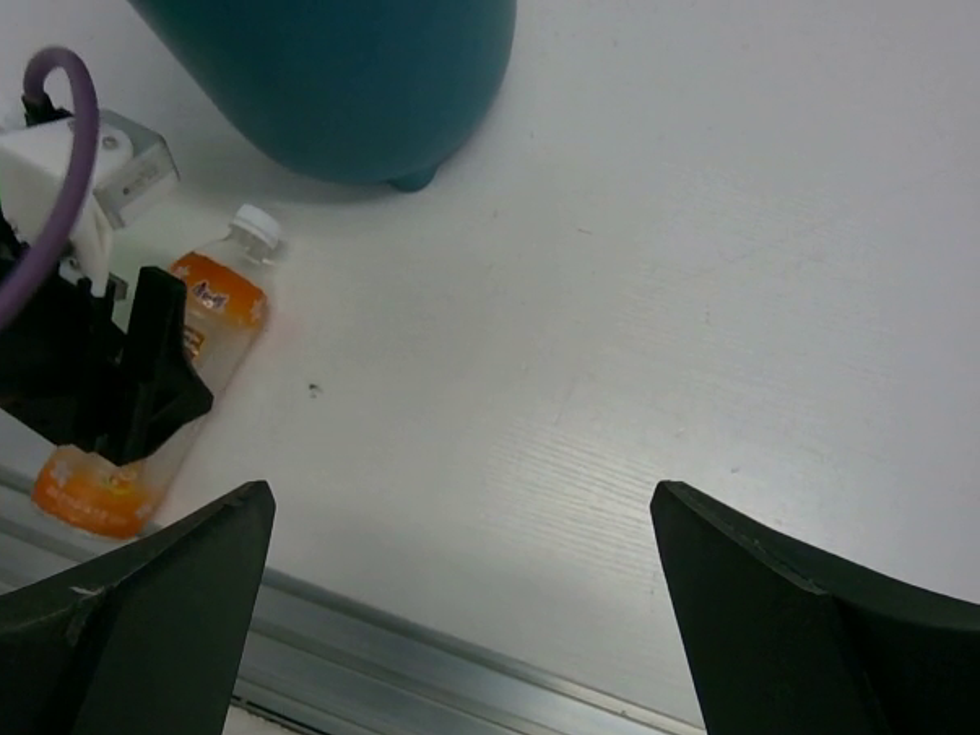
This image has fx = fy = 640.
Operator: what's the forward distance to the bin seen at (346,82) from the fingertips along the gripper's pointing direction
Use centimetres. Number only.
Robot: 25.4
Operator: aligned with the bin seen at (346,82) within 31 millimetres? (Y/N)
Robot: N
